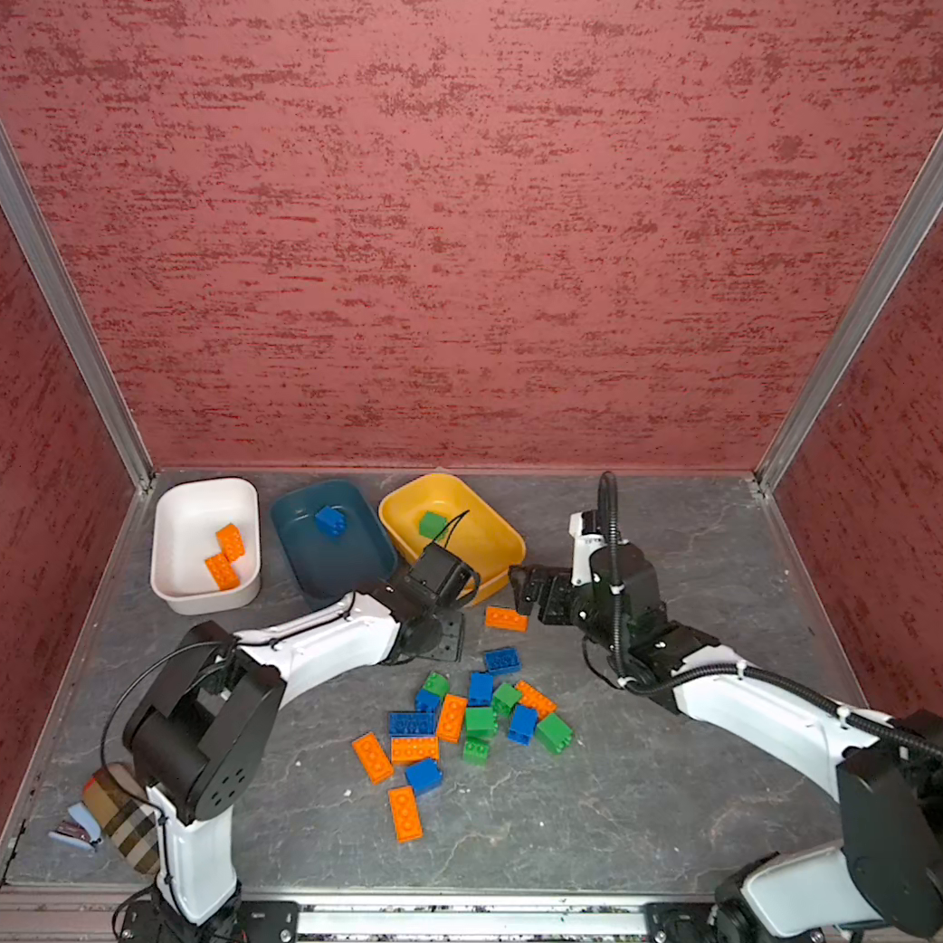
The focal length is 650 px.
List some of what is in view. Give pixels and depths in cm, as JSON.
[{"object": "green lego", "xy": [553, 729], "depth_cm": 89.9}, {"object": "blue lego", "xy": [498, 661], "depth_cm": 97.5}, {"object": "blue lego", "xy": [426, 776], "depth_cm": 87.8}, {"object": "orange lego", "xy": [545, 707], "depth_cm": 93.5}, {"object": "blue lego", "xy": [480, 687], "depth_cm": 94.8}, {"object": "orange lego middle flat", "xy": [404, 749], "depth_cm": 88.7}]
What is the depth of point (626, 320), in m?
1.011
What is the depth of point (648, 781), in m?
0.881
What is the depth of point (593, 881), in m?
0.804
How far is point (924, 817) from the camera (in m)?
0.441
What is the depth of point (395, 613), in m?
0.666
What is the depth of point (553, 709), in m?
0.934
